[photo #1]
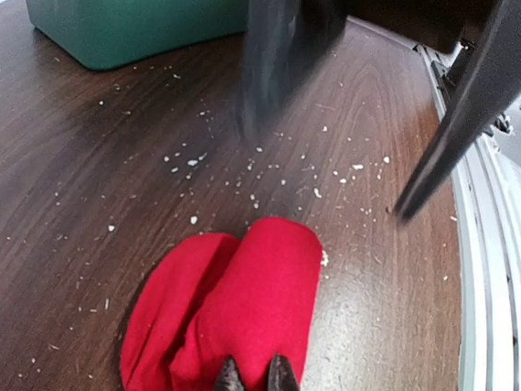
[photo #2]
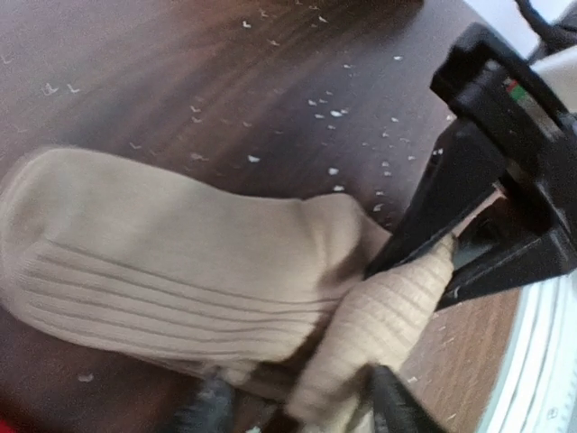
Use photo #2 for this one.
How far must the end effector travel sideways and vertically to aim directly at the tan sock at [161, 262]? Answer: That's 2.1 inches left and 1.1 inches up.
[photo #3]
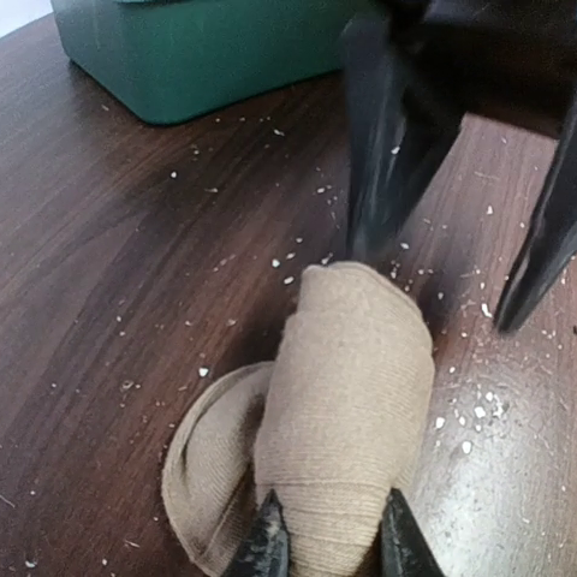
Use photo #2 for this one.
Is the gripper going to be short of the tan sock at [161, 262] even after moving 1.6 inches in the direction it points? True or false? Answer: false
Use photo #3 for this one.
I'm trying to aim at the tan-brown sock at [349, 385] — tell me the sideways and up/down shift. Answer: It needs 0.1 inches right and 1.3 inches up.
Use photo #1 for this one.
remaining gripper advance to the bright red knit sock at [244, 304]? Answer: The bright red knit sock at [244, 304]: 0.3 inches.
